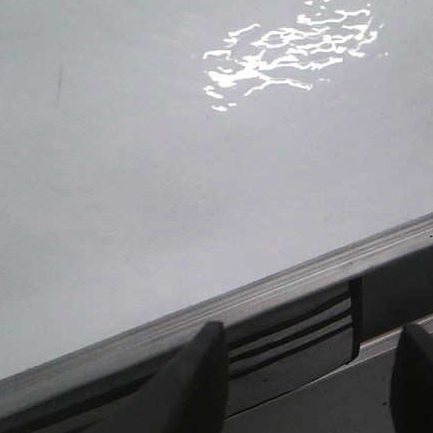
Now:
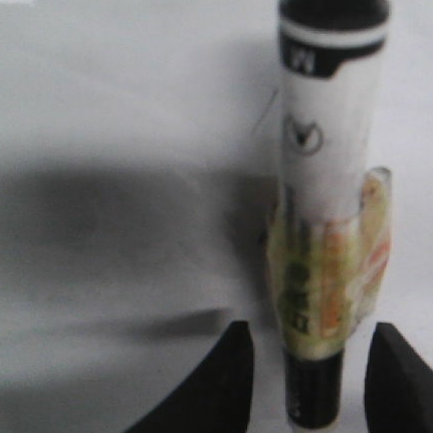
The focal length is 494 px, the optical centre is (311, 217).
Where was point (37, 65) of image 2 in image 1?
out of view
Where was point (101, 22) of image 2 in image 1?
out of view
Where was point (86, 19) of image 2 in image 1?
out of view
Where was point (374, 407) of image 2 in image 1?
on the gripper
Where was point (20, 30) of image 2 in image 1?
out of view
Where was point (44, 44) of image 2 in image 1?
out of view
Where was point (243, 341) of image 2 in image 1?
on the gripper
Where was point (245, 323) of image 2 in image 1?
on the gripper
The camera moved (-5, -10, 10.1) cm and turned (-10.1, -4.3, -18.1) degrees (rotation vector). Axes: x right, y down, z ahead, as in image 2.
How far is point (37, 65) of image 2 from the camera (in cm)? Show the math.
Same point in image 1: out of view, so can't triangulate
Estimated depth ~ 10.5 cm
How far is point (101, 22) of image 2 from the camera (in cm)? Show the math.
Same point in image 1: out of view, so can't triangulate
Estimated depth ~ 10.1 cm
